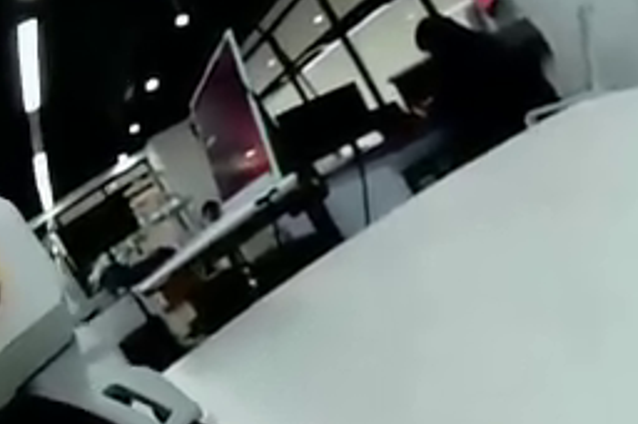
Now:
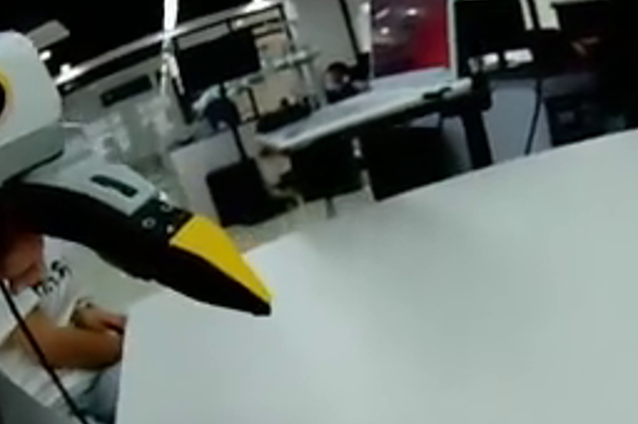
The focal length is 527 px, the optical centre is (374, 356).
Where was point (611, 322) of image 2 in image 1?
[435, 331]
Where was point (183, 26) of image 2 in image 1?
[60, 203]
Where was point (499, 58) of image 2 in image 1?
[353, 148]
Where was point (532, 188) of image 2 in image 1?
[373, 250]
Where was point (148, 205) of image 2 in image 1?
moved
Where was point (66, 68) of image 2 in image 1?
out of view
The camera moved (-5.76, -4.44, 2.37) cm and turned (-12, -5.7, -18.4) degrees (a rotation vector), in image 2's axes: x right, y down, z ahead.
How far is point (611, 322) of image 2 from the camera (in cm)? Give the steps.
Same point in image 1: (435, 331)
Lens distortion: too large to triangulate
Estimated depth ≈ 29.2 cm
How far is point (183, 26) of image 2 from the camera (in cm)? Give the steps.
Same point in image 1: (60, 203)
Lens distortion: too large to triangulate
Estimated depth ≈ 382.0 cm
